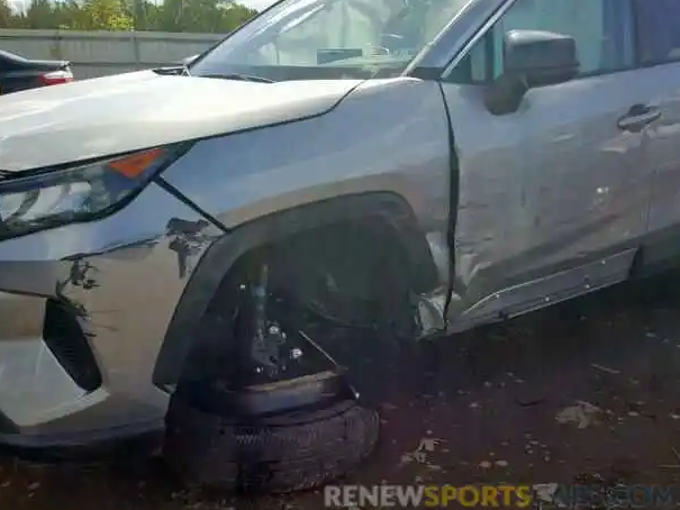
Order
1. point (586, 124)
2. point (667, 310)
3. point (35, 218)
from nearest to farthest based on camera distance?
point (35, 218) < point (586, 124) < point (667, 310)

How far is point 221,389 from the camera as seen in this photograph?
2.46 metres

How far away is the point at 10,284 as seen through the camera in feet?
6.76

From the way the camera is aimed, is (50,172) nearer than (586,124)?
Yes

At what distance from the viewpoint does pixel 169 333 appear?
222 cm

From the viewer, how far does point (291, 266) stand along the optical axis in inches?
99.9

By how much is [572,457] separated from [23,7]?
24031mm

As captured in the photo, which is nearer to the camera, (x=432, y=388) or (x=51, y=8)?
(x=432, y=388)

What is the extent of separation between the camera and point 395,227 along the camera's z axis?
2.56m

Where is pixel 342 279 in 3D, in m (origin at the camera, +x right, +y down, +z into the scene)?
(0.01, 0.08, 2.68)

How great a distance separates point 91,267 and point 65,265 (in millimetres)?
60

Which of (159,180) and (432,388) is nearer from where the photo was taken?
(159,180)

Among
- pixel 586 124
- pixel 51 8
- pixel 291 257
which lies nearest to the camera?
pixel 291 257

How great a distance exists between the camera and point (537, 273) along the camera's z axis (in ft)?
9.93

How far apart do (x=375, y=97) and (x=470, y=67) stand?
409 mm

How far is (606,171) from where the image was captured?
3.05m

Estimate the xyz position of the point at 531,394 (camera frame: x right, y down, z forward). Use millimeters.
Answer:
(731, 536, 3306)

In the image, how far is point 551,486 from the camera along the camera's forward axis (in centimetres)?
266

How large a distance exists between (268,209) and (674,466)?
1580mm

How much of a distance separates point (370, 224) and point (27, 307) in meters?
0.99

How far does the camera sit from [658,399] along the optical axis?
3.29m

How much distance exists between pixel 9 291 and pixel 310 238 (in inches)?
33.2

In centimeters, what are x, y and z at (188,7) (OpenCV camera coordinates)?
(-447, -731, 2543)
